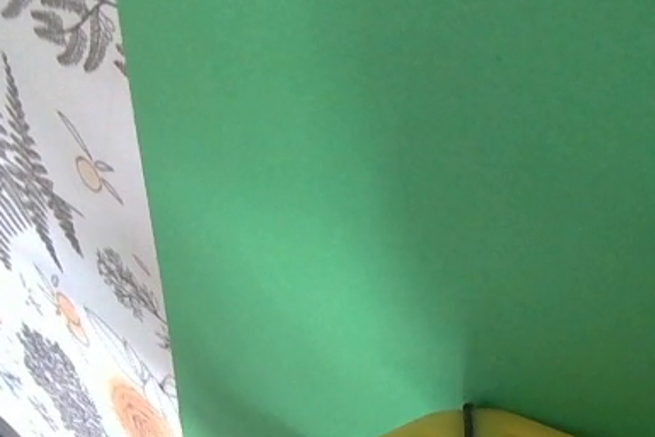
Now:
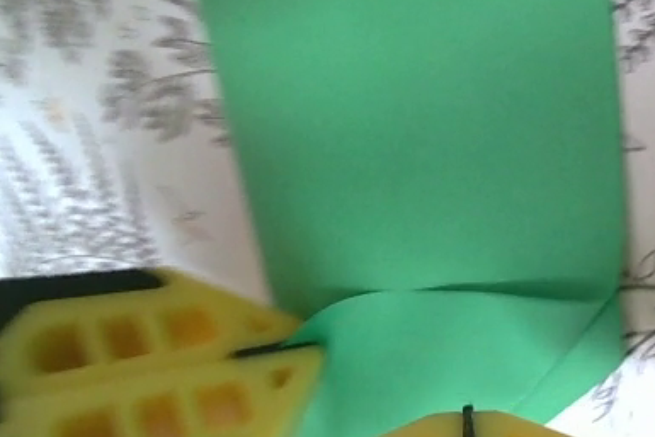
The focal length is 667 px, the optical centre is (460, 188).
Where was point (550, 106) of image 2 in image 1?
out of view
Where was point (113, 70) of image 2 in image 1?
out of view
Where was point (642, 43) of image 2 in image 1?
out of view
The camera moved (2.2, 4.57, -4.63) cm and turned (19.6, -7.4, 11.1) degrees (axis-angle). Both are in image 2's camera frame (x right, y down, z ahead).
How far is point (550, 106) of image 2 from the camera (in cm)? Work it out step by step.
In image 1: out of view, so can't triangulate
Depth by eye: about 10.2 cm
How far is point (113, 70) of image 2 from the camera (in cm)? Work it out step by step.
In image 1: out of view, so can't triangulate
Depth by eye: about 18.3 cm
